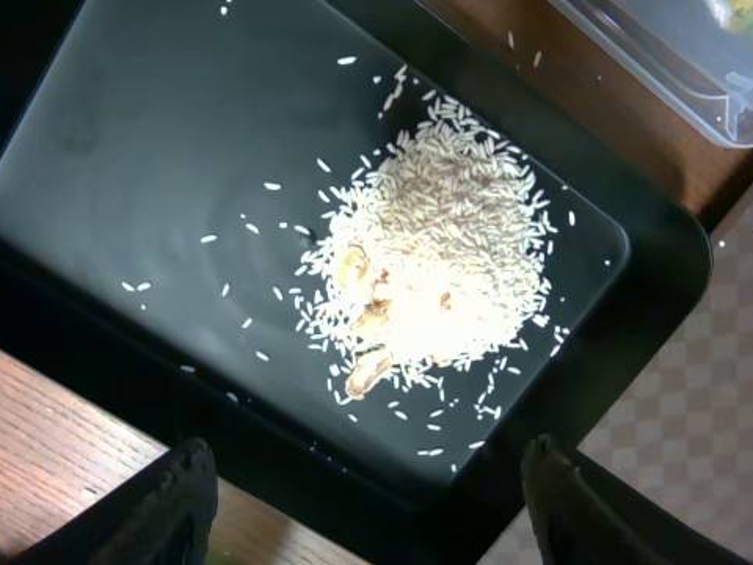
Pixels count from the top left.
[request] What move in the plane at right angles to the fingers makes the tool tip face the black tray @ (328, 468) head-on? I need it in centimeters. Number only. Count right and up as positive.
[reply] [-1.7, -11.3]
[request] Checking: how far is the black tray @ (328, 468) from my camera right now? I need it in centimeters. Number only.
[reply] 24.1
